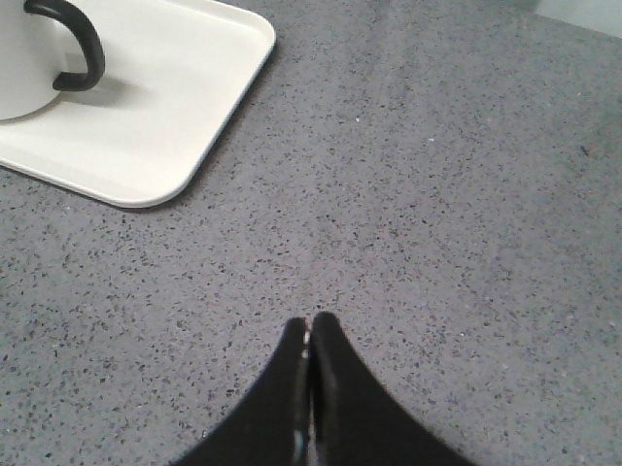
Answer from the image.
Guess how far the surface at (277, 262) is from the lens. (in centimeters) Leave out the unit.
28.8

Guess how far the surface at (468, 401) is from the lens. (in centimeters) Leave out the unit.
25.3

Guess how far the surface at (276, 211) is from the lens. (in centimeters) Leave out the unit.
31.0

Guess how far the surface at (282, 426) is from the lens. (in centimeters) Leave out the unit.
7.0

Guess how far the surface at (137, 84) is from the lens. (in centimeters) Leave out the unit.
36.1

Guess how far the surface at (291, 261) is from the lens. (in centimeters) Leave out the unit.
28.9

